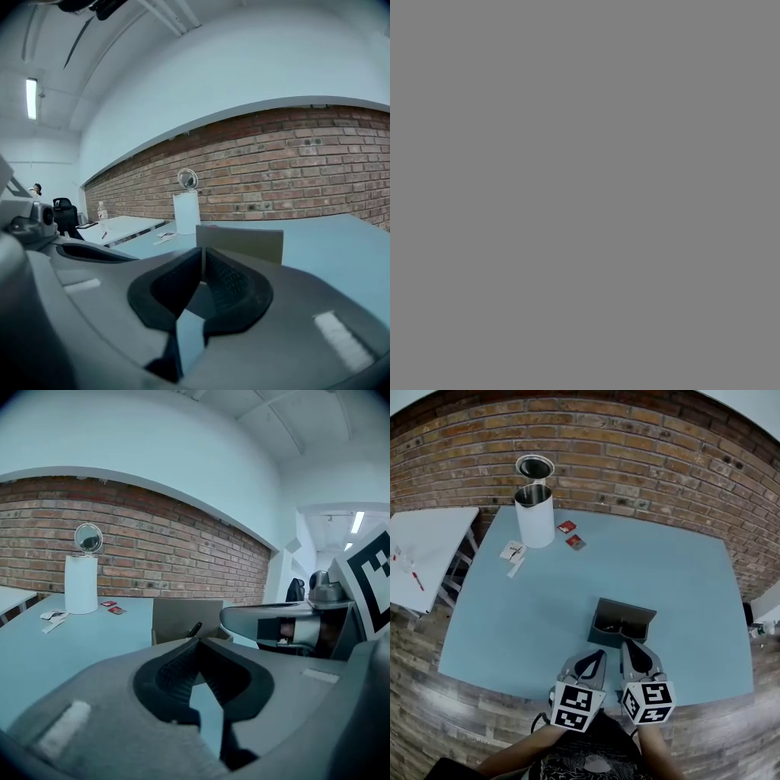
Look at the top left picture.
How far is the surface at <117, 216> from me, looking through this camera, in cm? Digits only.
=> 143.1
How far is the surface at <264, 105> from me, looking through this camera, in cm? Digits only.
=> 44.9
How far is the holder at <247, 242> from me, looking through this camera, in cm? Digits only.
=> 16.0
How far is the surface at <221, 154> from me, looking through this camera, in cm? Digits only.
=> 68.7
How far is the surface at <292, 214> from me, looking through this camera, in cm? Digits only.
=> 50.7
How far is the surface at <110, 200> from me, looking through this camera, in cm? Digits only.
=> 151.6
